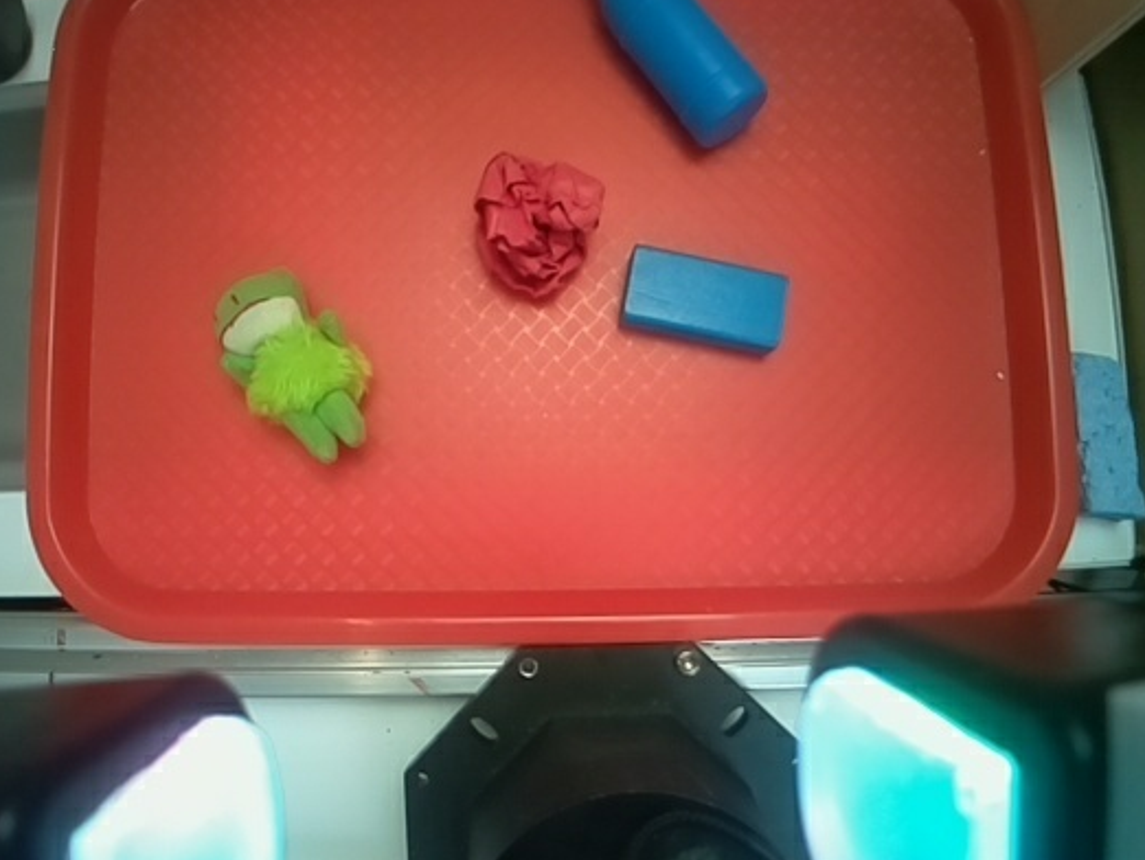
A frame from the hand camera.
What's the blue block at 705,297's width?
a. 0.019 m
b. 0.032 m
b
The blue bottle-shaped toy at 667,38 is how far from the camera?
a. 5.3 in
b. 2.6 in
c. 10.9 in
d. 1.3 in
c
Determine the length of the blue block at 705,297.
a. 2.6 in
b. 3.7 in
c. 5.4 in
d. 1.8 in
a
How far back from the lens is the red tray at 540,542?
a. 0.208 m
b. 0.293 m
b
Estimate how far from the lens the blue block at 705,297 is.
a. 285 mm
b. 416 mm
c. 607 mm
a
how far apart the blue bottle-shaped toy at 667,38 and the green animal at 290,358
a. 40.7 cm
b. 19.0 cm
b
